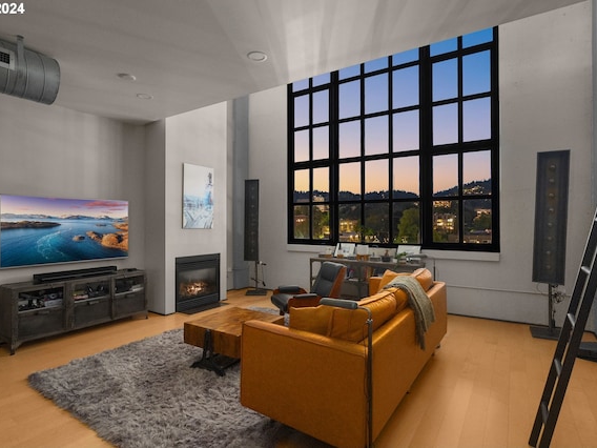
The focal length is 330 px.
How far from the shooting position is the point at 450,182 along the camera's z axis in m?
5.08

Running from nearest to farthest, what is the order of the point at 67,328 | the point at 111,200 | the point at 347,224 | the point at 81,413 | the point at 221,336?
the point at 81,413
the point at 221,336
the point at 67,328
the point at 111,200
the point at 347,224

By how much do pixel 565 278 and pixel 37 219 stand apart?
666 cm

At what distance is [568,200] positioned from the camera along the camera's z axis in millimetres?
3883

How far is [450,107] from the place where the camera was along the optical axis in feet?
16.6

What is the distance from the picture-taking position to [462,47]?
493 centimetres

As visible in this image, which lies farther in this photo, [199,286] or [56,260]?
[199,286]

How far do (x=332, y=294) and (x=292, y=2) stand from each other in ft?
9.90

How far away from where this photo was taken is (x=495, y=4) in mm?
2175

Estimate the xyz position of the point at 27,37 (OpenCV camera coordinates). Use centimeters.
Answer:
(-216, -149, 274)

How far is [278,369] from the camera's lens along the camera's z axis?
6.79 feet

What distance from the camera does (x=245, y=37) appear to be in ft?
8.79

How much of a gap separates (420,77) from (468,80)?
73 cm

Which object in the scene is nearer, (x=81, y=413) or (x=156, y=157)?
(x=81, y=413)

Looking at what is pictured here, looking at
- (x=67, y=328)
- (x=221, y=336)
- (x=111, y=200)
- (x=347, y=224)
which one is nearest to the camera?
(x=221, y=336)

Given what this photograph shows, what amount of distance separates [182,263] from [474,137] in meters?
4.84

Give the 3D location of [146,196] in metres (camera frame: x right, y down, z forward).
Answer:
(-2.34, -0.43, 5.22)

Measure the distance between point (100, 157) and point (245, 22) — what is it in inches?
137

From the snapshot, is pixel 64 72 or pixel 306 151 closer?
pixel 64 72

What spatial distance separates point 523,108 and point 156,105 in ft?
16.1

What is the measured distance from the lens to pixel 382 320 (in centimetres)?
217

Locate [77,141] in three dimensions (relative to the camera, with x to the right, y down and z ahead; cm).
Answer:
(-299, -112, 461)

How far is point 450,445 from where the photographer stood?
2.00 metres
